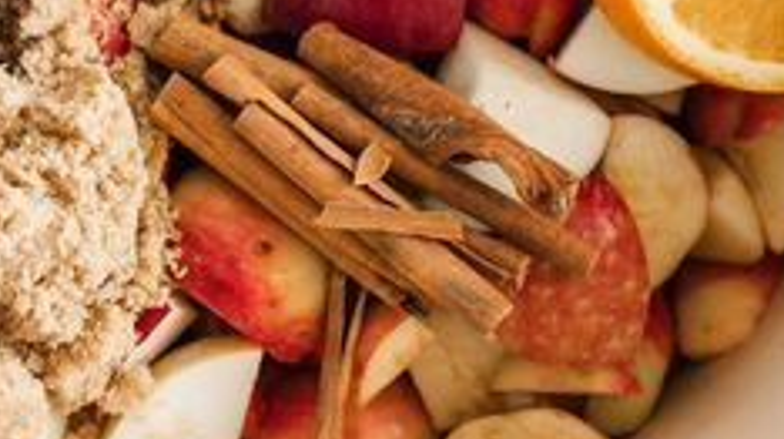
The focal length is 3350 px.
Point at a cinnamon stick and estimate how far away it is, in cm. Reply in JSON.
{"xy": [266, 182], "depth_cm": 64.7}
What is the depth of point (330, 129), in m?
0.65
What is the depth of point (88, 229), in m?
0.62
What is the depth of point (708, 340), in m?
0.67
